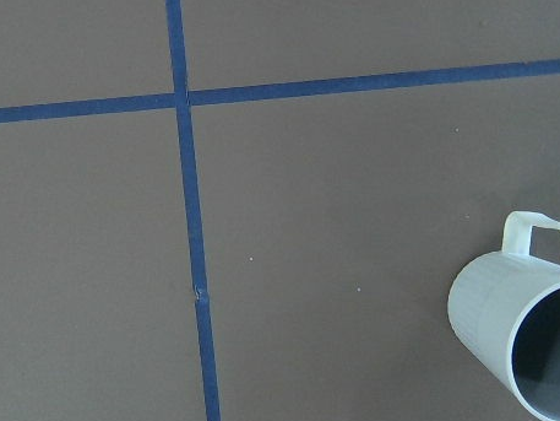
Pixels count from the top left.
please estimate depth for the surface at x=235, y=308
Answer in cm.
Answer:
It's about 39.5 cm away.
Looking at this photo, what's the depth of the surface at x=476, y=124? Answer in cm.
Answer:
Roughly 39.5 cm from the viewpoint.
Find the depth of the surface at x=447, y=199. Answer in cm.
Answer:
I'd estimate 39.9 cm.
I want to know how far the surface at x=190, y=214 is from the camera. Answer in cm.
Answer:
Looks like 38.6 cm.
What's the distance from my viewpoint to the surface at x=129, y=328? Answer in cm.
Answer:
Somewhere near 39.0 cm.
what depth is the surface at x=50, y=135 at
Answer in cm.
Answer:
37.3 cm from the camera.
Need depth of the surface at x=224, y=198 from the camera. Answer in cm.
Answer:
Around 38.7 cm.
